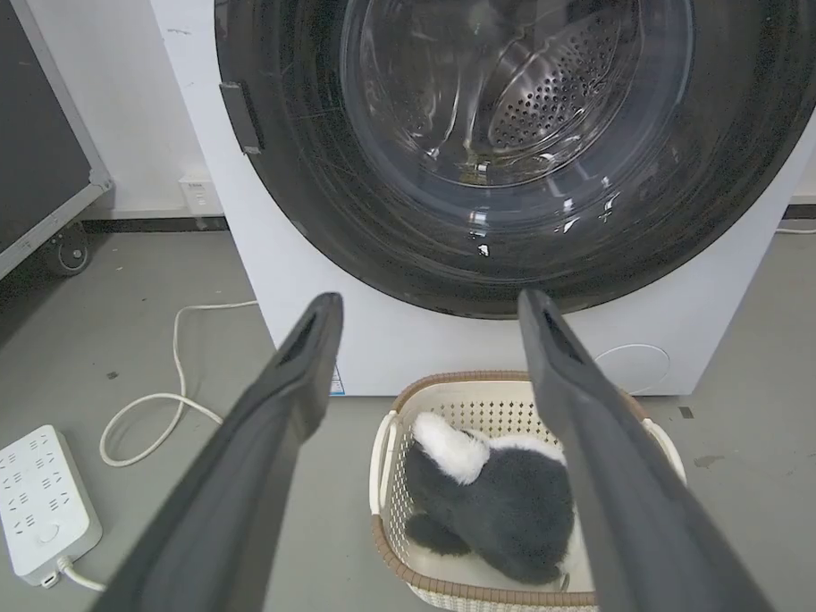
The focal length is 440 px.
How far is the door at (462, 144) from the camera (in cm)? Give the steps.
Physical size ≈ 47.6 cm
Opposite edges: (241, 144), (794, 144)
Apparent size = 794 - 241 = 553 px
Distance = focal length × physical size / apparent size = 440 × 47.6 / 553 = 37.9 cm
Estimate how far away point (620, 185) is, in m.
0.439
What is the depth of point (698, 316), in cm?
54.4
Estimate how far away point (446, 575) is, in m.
0.498
